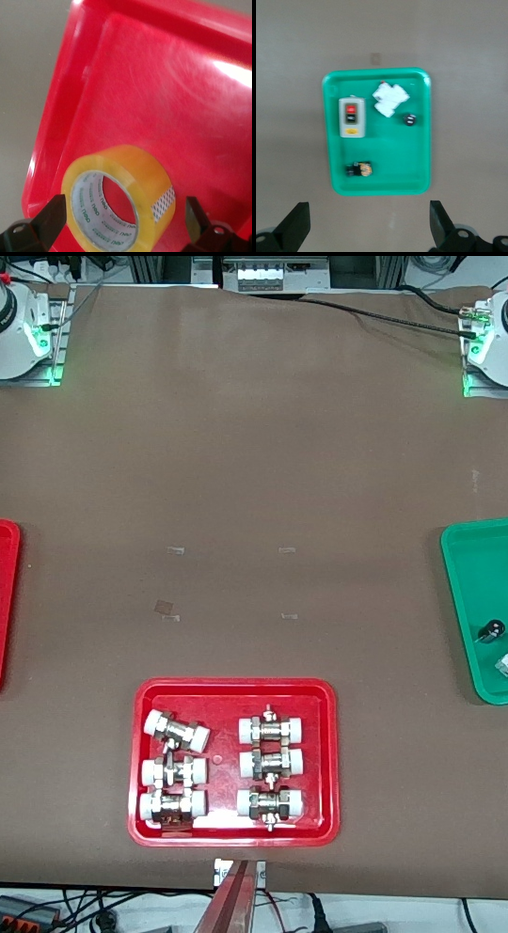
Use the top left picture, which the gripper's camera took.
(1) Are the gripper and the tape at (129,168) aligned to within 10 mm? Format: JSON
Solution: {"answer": false}
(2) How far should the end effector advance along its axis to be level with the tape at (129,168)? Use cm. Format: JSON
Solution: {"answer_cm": 1.5}
